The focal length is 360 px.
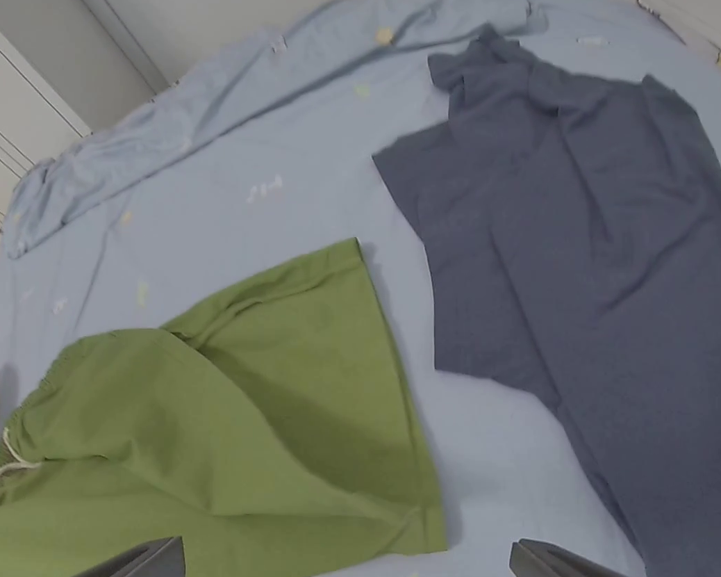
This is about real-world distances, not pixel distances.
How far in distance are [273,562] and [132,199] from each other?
2.133 feet

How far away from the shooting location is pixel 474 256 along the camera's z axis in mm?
282

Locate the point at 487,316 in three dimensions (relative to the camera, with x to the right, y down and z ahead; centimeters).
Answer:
(8.9, 1.8, 24.7)

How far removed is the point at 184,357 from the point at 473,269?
0.802 ft

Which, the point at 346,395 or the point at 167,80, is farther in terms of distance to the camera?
the point at 167,80

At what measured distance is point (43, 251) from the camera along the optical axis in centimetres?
67.7

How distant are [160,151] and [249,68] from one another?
0.741ft

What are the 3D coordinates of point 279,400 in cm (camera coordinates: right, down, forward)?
(-5.9, 8.0, 25.0)

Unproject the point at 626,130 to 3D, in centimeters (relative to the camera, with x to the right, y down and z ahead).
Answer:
(27.1, -17.5, 32.3)

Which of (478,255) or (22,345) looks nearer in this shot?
(478,255)

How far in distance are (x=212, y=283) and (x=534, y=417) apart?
1.070 ft

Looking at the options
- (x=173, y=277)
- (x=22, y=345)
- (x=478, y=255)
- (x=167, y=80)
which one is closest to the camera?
(x=478, y=255)

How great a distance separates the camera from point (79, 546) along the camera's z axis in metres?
0.202

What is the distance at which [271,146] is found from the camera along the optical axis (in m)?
0.510

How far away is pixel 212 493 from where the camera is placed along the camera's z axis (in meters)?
0.209

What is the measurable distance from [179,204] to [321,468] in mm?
456

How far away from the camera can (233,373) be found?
27.5 centimetres

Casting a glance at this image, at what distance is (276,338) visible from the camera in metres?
0.289

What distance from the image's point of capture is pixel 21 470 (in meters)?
0.275

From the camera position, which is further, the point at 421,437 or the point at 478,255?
the point at 478,255

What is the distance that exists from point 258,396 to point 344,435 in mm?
77

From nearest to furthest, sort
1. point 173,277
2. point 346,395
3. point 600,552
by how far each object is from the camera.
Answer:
point 600,552, point 346,395, point 173,277

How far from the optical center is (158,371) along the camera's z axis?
0.278m
